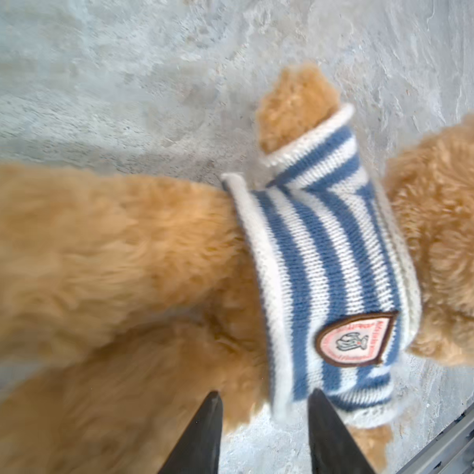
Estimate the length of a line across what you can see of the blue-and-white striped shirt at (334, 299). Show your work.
Real size ~ 14.4 cm
Endpoints: (299, 138), (362, 426)
Size in pixels = sqrt((362 - 299)**2 + (426 - 138)**2) = 295 px
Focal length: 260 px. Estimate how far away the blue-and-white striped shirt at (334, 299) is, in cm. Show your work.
Distance from the camera = focal length * real size / size in pixels = 260 * 14.4 / 295 = 12.7 cm
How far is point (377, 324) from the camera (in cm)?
12.2
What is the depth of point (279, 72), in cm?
26.3
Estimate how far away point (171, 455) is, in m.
0.066
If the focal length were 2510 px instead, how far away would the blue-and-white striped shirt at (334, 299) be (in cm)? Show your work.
Distance from the camera = focal length * real size / size in pixels = 2510 * 14.4 / 295 = 122.5 cm
